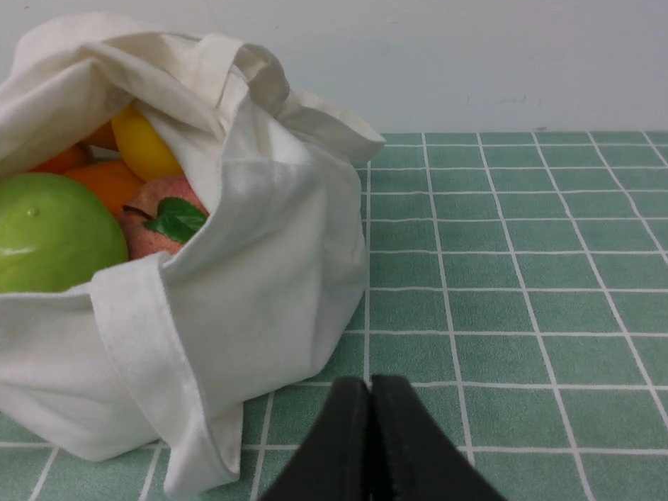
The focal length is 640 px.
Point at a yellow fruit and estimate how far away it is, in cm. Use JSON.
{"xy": [143, 148], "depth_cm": 37.0}
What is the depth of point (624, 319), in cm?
38.0
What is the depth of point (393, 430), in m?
0.093
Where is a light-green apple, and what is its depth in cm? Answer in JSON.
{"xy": [36, 233], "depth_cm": 28.6}
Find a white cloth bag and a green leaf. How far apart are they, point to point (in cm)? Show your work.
White cloth bag: at (265, 275), depth ≈ 27.1 cm
Green leaf: at (163, 218), depth ≈ 33.8 cm
Difference in the image plane ≈ 6.8 cm
Depth difference = 33.8 − 27.1 = 6.7 cm
Distance = √(difference in the image plane² + depth difference²) = √(6.8² + 6.7²) = 9.5 cm
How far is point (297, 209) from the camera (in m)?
0.279
